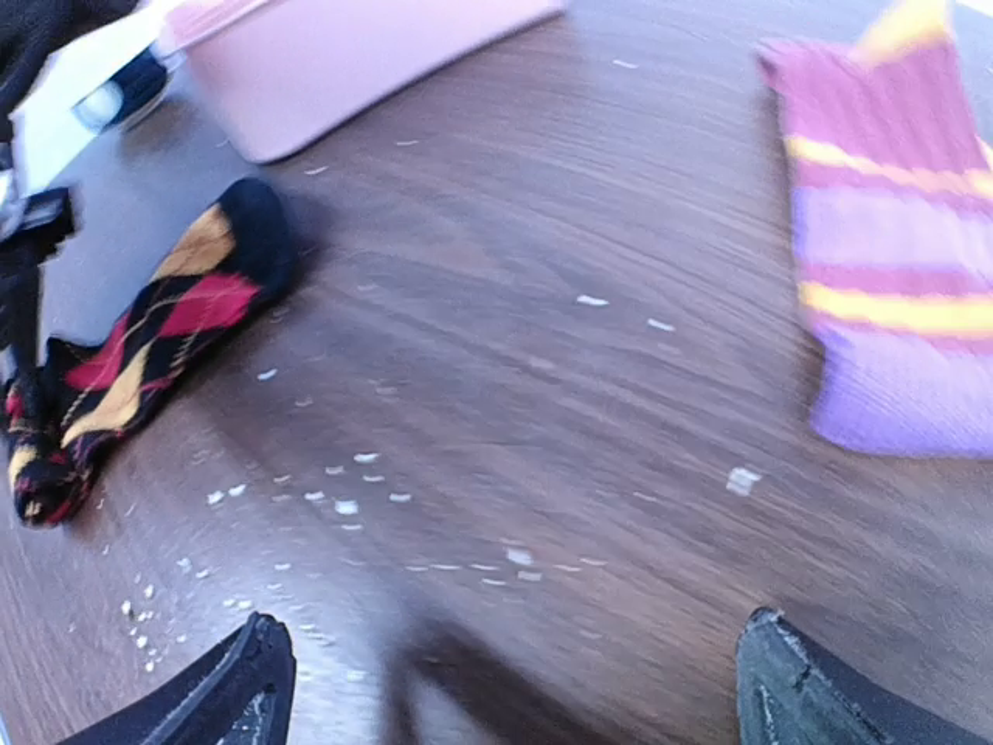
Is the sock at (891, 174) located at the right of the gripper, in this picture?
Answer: yes
